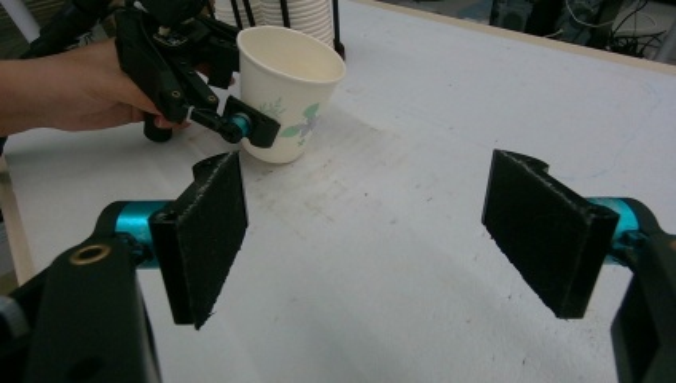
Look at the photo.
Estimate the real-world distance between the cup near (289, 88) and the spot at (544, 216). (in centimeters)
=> 17.7
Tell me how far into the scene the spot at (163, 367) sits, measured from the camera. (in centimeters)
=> 17.5
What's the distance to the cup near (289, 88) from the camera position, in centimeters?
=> 22.4
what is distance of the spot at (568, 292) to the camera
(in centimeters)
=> 7.8
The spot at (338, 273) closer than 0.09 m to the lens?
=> No
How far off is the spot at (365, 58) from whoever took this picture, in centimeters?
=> 41.0
